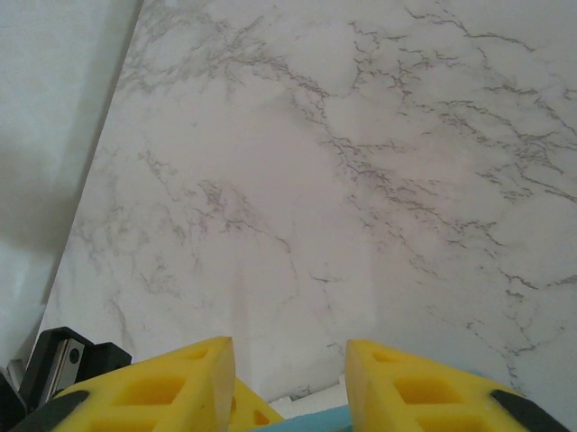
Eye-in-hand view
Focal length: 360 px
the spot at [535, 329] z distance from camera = 0.152 m
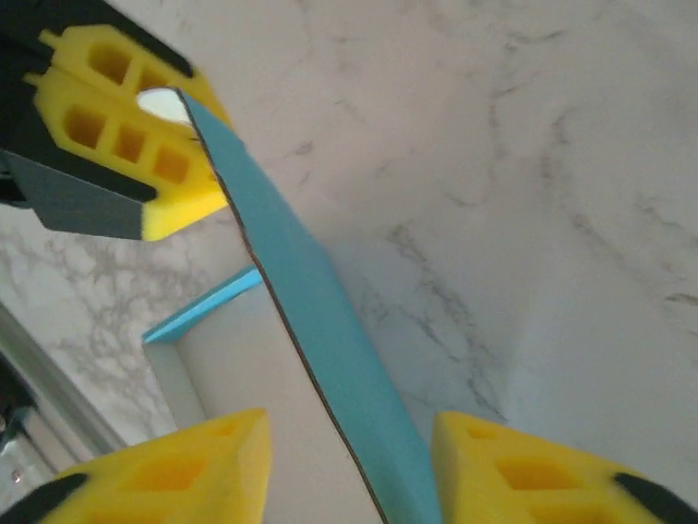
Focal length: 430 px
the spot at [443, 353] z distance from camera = 0.246 m
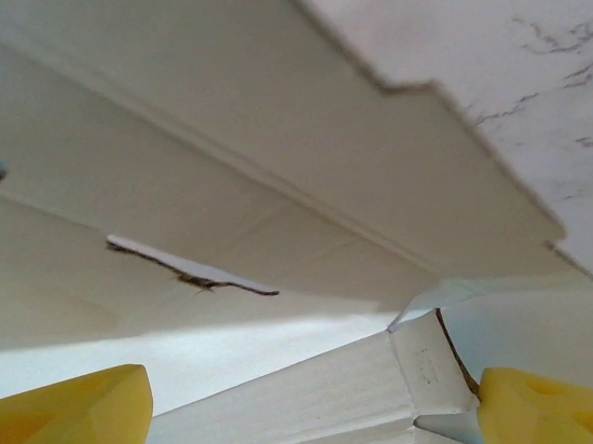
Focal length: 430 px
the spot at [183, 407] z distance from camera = 0.187 m
